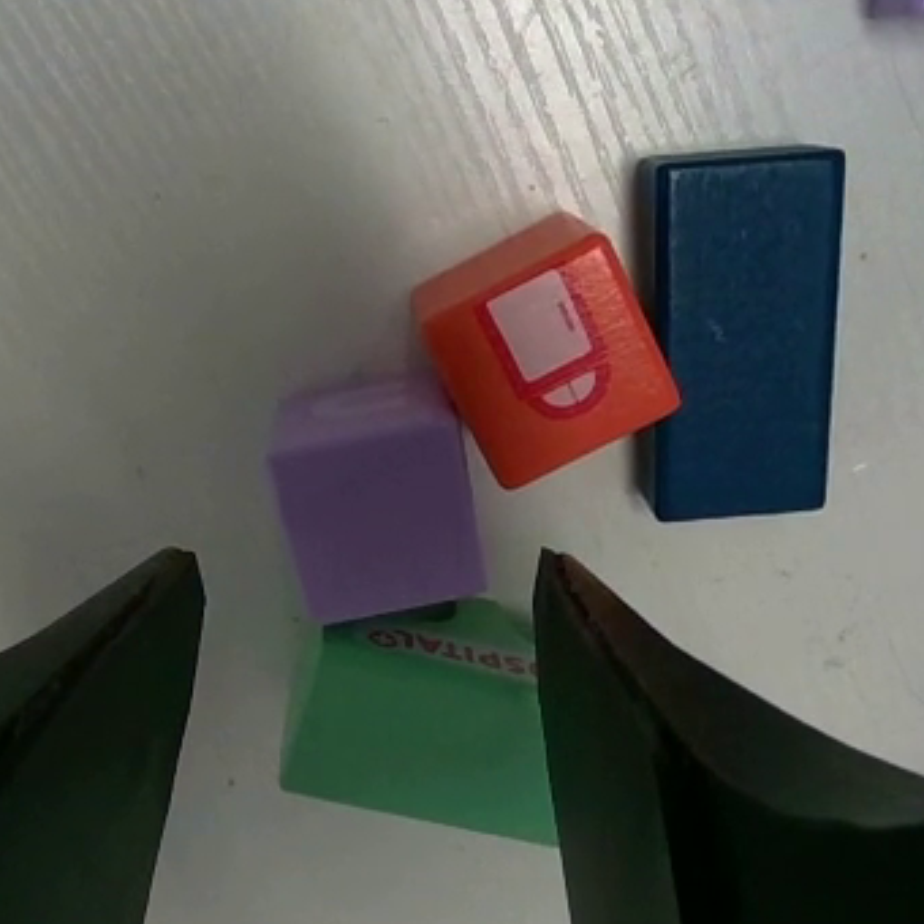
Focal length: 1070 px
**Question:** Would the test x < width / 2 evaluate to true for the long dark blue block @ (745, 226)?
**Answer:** no

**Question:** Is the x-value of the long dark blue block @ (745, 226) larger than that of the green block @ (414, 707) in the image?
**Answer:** yes

